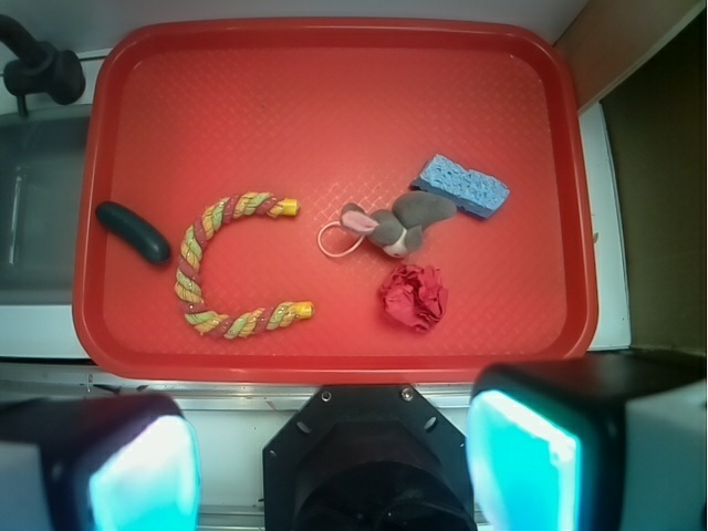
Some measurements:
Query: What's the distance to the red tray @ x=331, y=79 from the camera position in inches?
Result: 11.8
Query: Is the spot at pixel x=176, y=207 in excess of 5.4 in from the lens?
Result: Yes
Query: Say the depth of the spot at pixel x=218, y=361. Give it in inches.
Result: 10.8
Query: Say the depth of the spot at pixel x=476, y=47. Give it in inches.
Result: 12.0
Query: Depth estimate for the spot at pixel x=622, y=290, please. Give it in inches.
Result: 11.6
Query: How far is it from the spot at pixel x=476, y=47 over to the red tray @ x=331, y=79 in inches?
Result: 5.1
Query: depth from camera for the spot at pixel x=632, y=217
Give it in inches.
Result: 11.3
